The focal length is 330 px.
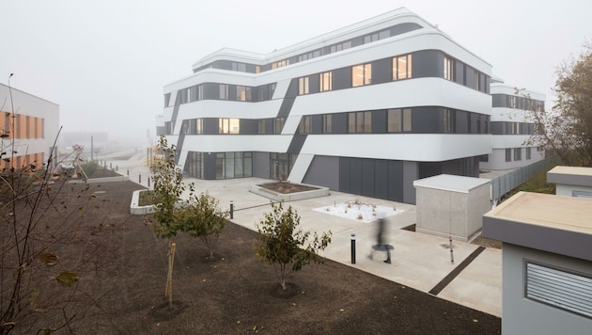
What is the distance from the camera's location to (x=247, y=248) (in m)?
13.9

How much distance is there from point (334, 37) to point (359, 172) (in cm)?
1789

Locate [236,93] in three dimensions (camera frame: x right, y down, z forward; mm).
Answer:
(-6629, -8195, 37094)

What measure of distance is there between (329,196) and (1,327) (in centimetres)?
2384

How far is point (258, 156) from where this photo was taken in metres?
38.4

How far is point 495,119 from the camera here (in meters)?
42.6

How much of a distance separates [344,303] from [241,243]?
21.5 ft

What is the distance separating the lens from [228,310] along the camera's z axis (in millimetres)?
8820

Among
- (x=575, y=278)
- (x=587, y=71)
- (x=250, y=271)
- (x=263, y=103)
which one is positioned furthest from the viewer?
(x=263, y=103)

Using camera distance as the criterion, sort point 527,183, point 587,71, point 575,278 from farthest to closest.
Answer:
point 527,183
point 587,71
point 575,278

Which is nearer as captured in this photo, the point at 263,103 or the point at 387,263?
the point at 387,263

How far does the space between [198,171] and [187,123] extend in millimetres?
6048

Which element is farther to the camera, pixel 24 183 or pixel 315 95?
pixel 315 95

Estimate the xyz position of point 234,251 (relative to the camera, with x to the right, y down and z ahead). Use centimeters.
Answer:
(-248, 339, 1346)

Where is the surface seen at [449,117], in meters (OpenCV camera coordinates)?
(10.91, -3.57, 23.70)

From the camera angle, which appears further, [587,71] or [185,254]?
[587,71]

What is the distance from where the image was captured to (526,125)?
47.2 metres

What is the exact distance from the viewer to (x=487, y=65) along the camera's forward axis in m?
29.8

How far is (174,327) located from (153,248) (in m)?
6.50

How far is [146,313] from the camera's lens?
28.2 ft

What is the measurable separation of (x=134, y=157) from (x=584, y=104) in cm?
7897

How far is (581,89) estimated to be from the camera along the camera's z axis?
69.6 feet

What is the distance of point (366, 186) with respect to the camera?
25.9 m
